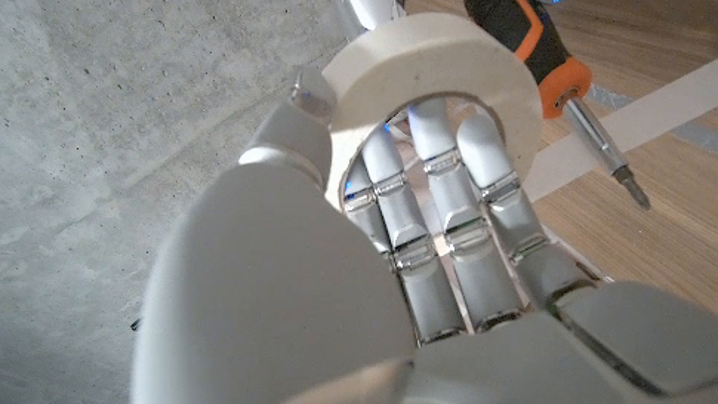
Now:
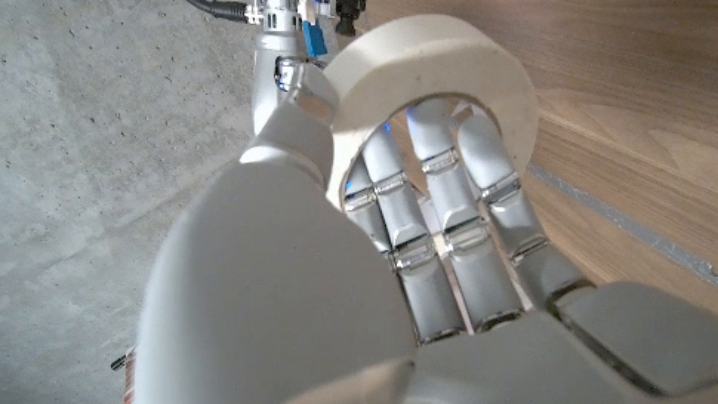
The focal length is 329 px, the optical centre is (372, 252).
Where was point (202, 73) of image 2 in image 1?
[196, 14]
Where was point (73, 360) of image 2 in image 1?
[94, 324]
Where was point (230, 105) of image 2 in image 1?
[228, 51]
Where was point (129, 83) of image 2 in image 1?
[121, 28]
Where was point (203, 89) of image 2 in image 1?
[198, 33]
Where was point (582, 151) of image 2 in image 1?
[623, 43]
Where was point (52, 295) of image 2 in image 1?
[67, 259]
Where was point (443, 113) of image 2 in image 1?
moved
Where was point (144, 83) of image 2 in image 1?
[136, 28]
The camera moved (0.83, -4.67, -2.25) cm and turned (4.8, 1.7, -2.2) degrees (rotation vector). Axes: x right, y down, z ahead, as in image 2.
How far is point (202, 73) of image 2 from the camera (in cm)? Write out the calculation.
Same point in image 1: (196, 14)
Lens distortion: small, but non-square pixels can throw off triangulation
Depth ≈ 77.2 cm
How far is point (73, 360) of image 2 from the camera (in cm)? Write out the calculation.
Same point in image 1: (94, 324)
Lens distortion: small, but non-square pixels can throw off triangulation
Depth ≈ 103.0 cm
